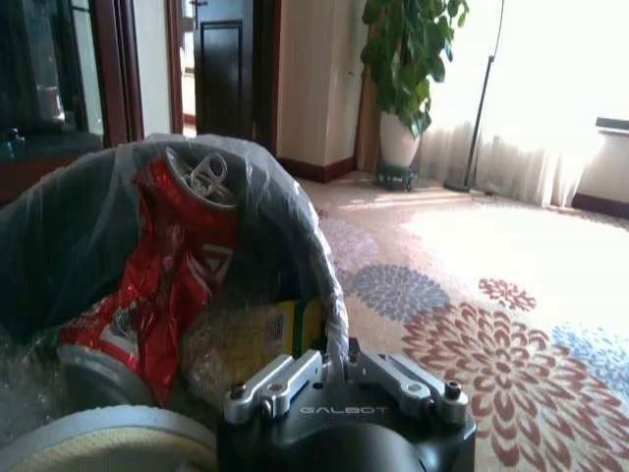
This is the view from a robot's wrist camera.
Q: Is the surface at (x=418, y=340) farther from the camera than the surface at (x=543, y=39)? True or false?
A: false
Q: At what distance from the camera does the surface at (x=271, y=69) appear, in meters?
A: 2.37m
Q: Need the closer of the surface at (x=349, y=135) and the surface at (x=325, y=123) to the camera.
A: the surface at (x=325, y=123)
